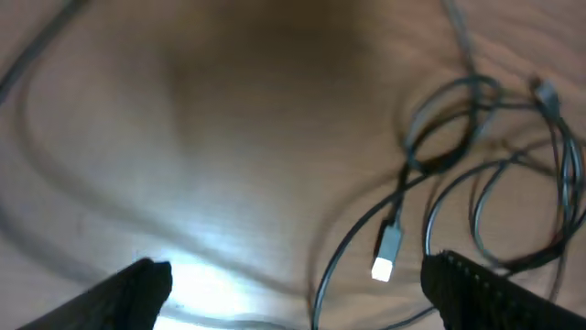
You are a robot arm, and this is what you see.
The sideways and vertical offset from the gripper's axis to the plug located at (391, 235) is 73 millimetres to the right and 74 millimetres down.
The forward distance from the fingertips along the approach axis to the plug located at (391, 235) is 108 millimetres.
